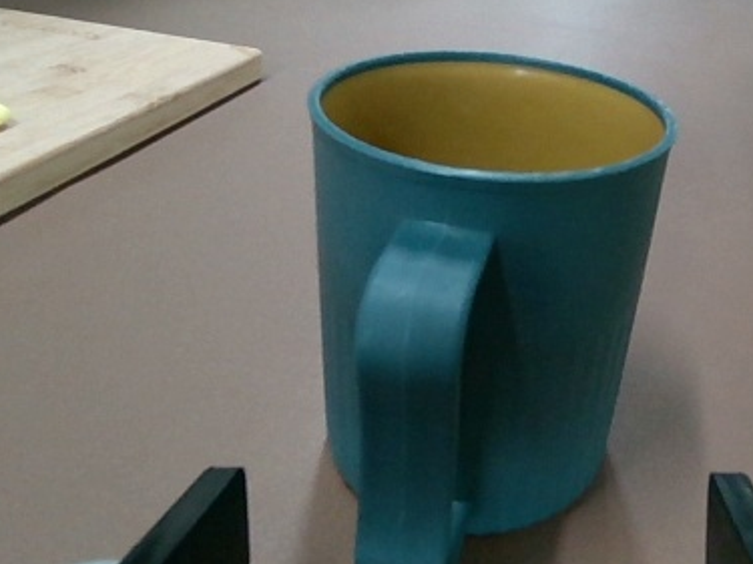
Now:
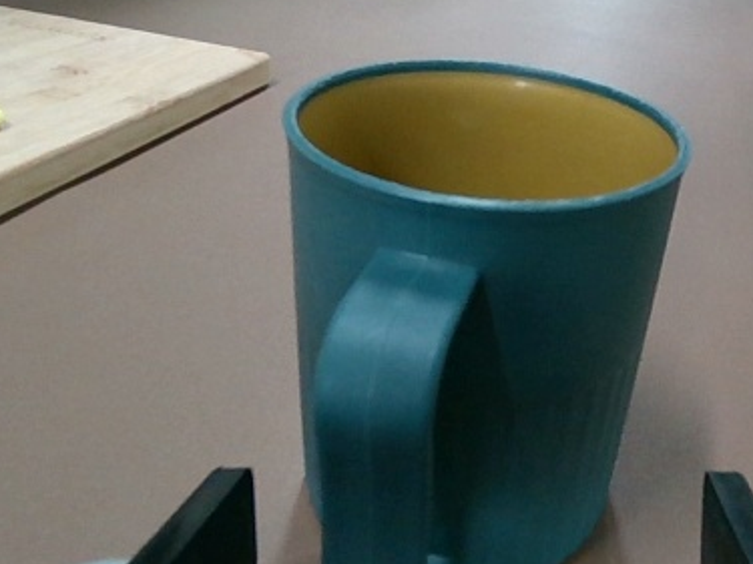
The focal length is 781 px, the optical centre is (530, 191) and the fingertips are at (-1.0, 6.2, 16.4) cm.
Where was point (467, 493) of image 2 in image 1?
[483, 442]
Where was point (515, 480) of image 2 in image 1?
[524, 430]
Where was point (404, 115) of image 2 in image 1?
[413, 101]
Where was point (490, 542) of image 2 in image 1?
[503, 488]
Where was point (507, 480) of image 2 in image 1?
[517, 430]
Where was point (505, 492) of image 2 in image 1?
[516, 441]
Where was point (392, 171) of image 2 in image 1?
[411, 149]
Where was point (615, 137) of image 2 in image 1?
[608, 117]
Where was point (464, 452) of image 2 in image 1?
[480, 404]
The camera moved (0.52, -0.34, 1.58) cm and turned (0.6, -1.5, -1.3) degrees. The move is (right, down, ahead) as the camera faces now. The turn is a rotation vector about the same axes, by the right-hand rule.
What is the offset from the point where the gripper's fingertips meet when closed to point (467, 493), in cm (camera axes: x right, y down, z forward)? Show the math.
In image 1: (483, 442)
Lens distortion: small
With the camera's turn undone = (483, 442) rotated by (-0.6, 1.5, 1.3) degrees = (498, 450)
Shift in y = 450 - 493 = -43 px
Pixels from centre = 450 - 191 = 259 px
Depth = (focal length * move down - pixels from centre * move ahead) / shift = (781 * (-0.34) - 259 * 1.58) / (-43) = (-265.54 - 409.22) / (-43) = -674.76 / (-43) = 15.7 cm
Right of the camera = (x - centre x) * depth / focal length = (467 - 530) * 15.7 / 781 = -1.3 cm
Down from the camera = (y - centre y) * depth / focal length = (493 - 191) * 15.7 / 781 = 6.1 cm
From the fingertips = (right, down, depth) - fingertips = (-1.3, 6.1, 15.7) - (-1.0, 6.2, 16.4) = (-0.3, -0.1, -0.7) cm
Would the fingertips close on that exact spot? yes
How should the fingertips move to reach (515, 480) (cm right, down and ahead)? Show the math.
In image 1: (524, 430)
Lens distortion: small
With the camera's turn undone = (524, 430) rotated by (-0.6, 1.5, 1.3) degrees = (539, 439)
Shift in y = 439 - 480 = -41 px
Pixels from centre = 439 - 191 = 248 px
Depth = (focal length * move down - pixels from centre * move ahead) / shift = (781 * (-0.34) - 248 * 1.58) / (-41) = (-265.54 - 391.84) / (-41) = -657.38 / (-41) = 16.0 cm
Right of the camera = (x - centre x) * depth / focal length = (515 - 530) * 16.0 / 781 = -0.3 cm
Down from the camera = (y - centre y) * depth / focal length = (480 - 191) * 16.0 / 781 = 5.9 cm
From the fingertips = (right, down, depth) - fingertips = (-0.3, 5.9, 16.0) - (-1.0, 6.2, 16.4) = (0.7, -0.3, -0.4) cm
Would the fingertips close on that exact spot? yes
